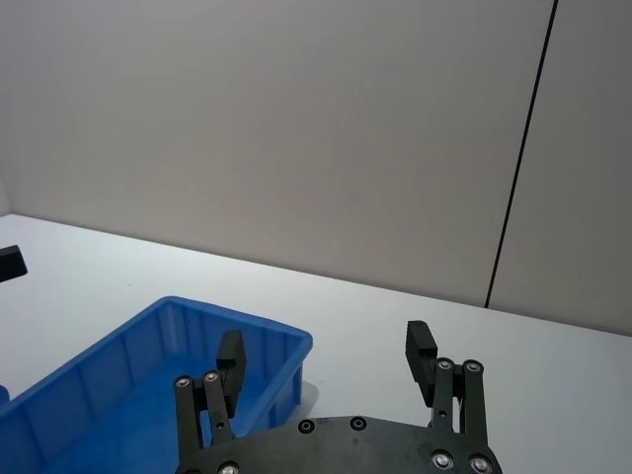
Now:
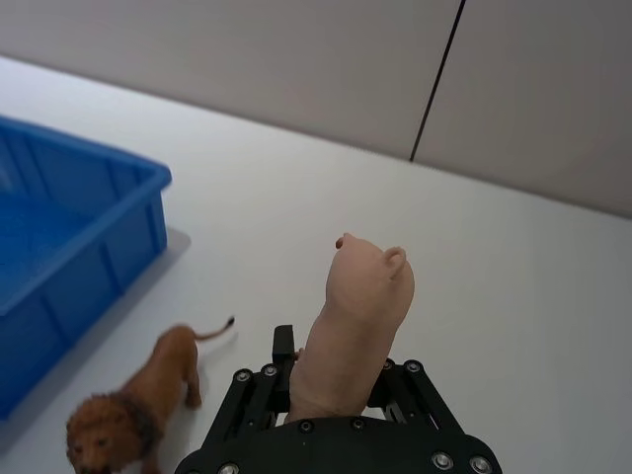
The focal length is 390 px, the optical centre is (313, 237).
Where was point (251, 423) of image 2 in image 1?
on the gripper
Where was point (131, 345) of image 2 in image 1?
out of view
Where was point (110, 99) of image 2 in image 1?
[228, 268]
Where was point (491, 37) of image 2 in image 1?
[541, 209]
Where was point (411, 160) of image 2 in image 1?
[486, 307]
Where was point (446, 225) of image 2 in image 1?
[534, 368]
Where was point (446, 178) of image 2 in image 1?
[522, 321]
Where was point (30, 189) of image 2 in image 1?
[191, 350]
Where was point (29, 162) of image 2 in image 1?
[197, 331]
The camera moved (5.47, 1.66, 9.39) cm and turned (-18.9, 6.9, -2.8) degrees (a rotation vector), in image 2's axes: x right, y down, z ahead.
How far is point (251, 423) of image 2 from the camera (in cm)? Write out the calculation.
In image 1: it moves with the camera, so can't triangulate
Depth by eye ~ 12.0 cm
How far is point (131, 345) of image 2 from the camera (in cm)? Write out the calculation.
In image 1: out of view, so can't triangulate
Depth by eye ~ 24.9 cm
